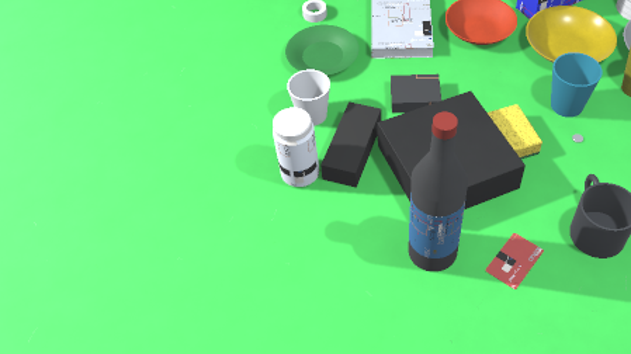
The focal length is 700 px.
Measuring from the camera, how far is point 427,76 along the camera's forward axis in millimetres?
1266

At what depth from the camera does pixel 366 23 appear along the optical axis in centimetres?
140.7

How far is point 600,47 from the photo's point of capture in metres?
1.300

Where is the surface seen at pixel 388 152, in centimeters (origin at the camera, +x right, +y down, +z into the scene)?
(12.1, -4.1, 115.9)

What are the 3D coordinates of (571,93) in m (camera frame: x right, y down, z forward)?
(0.432, -0.142, 1.159)

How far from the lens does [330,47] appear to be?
1.367 metres

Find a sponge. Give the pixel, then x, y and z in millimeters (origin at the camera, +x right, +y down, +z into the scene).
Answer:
(517,131), at (342, -78, 1166)

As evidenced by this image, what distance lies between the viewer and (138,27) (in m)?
1.450

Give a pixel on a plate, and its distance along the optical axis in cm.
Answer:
[322,49], 136.4 cm

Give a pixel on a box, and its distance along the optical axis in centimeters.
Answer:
(472, 148), 111.3 centimeters

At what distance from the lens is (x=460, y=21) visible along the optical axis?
138.0cm

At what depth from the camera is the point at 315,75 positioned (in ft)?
4.040

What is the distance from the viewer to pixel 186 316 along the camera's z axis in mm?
1050
